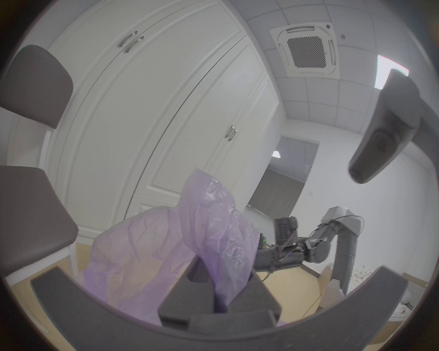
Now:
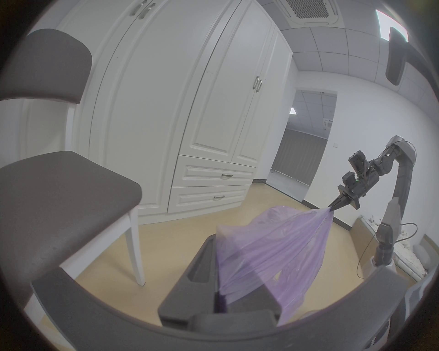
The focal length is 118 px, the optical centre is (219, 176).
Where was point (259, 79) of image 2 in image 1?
[234, 128]
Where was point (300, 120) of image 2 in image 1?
[282, 163]
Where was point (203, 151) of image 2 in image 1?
[160, 193]
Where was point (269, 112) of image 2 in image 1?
[240, 160]
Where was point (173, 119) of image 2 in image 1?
[132, 160]
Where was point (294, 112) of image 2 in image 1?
[278, 155]
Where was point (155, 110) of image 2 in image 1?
[117, 148]
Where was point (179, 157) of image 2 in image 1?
[134, 195]
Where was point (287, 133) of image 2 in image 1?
[269, 174]
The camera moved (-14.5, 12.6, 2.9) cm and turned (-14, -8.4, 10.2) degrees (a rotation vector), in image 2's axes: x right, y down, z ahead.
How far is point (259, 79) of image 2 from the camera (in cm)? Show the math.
In image 1: (234, 128)
Lens distortion: too large to triangulate
Depth by eye ~ 66.9 cm
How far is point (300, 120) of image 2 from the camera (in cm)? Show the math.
In image 1: (282, 163)
Lens distortion: too large to triangulate
Depth by eye ~ 442.0 cm
